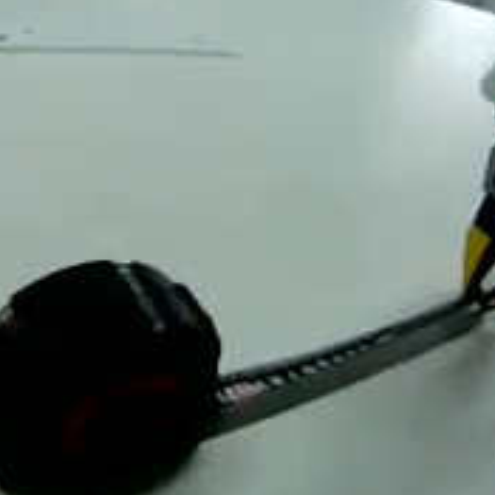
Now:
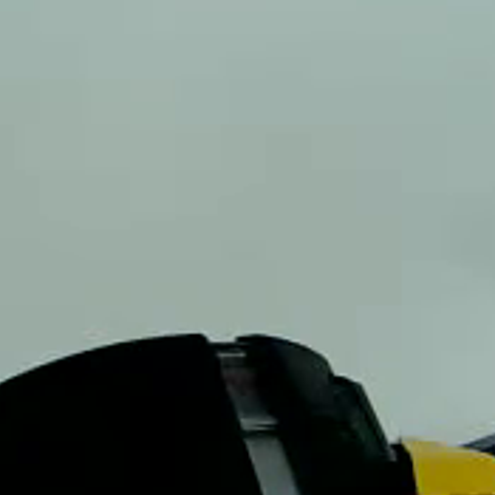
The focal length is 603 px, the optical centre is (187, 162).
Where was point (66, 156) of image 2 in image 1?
out of view
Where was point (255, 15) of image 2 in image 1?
[120, 99]
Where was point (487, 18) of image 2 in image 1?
[310, 84]
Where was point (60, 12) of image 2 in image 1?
out of view
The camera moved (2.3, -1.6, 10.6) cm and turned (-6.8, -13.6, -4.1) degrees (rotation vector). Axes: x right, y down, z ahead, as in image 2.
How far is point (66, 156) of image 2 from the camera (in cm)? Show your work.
Match in image 1: out of view, so can't triangulate
Depth ≈ 24.2 cm
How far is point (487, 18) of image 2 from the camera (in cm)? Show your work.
Match in image 1: (310, 84)
Lens distortion: too large to triangulate
Depth ≈ 47.1 cm
